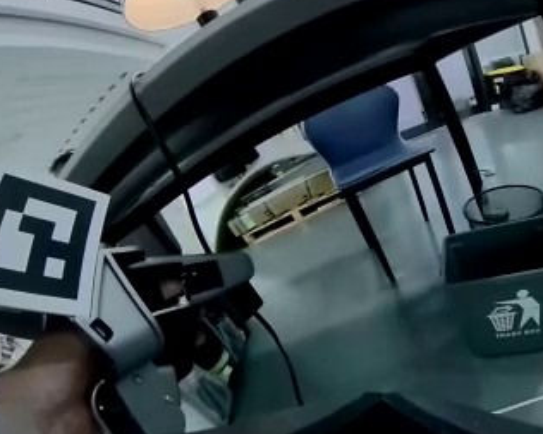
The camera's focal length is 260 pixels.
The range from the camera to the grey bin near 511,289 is 310 millimeters.
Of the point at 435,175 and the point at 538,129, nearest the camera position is the point at 435,175.
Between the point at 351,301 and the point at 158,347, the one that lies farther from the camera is the point at 351,301.
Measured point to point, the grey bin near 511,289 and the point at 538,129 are 2260 millimeters apart.
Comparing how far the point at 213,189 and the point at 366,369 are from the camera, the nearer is the point at 366,369.
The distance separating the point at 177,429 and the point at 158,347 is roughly 55 millimeters.
